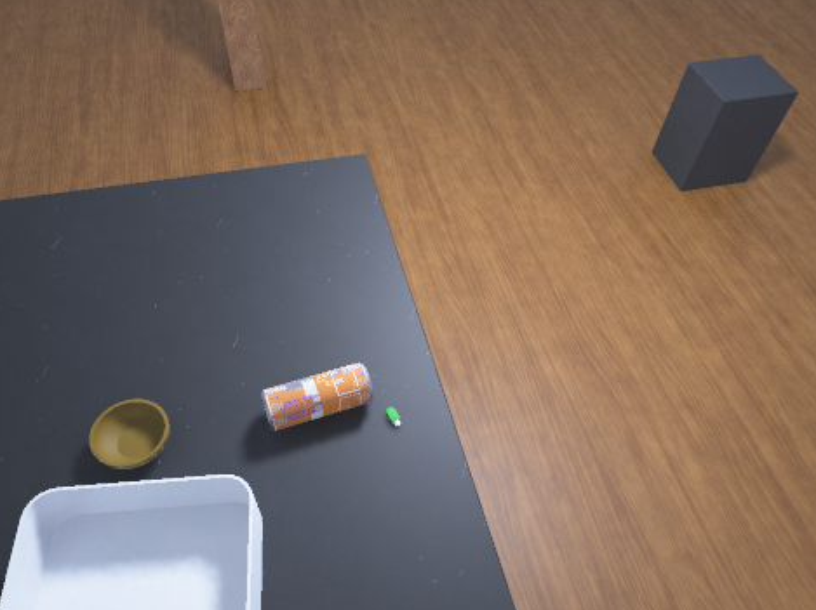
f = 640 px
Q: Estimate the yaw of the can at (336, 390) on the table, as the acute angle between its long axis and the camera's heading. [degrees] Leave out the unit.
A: 66
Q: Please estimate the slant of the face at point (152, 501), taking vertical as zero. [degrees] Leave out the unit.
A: 2
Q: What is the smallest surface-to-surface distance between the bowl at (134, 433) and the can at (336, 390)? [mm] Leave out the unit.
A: 115
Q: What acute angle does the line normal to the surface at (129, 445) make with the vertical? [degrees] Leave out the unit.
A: 0
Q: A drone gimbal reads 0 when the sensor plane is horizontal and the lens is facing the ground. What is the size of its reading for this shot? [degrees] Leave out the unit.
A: 41
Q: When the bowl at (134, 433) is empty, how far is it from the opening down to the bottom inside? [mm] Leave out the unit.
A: 26
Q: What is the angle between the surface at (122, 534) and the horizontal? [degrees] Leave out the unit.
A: 0
